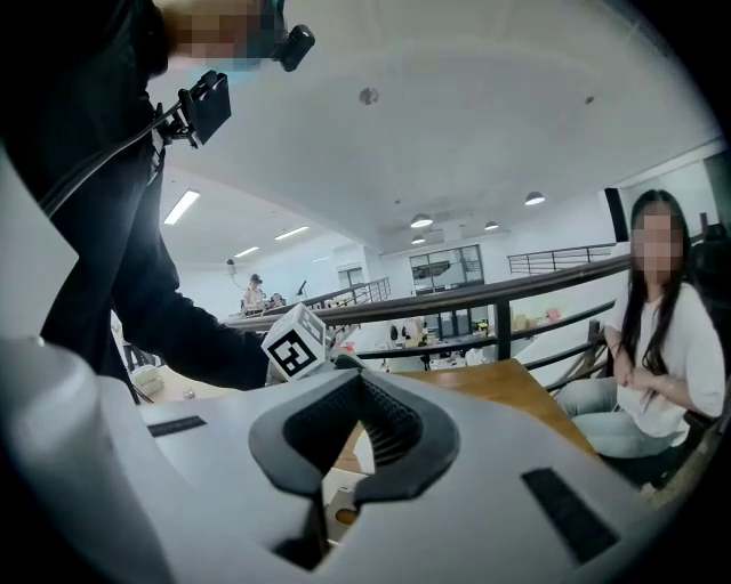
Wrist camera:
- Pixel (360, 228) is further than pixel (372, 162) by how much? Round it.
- 129 centimeters
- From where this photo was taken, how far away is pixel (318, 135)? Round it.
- 219 centimeters
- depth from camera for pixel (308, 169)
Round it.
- 211 centimeters
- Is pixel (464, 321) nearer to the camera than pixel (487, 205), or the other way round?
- pixel (487, 205)
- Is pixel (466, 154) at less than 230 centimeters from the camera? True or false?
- false
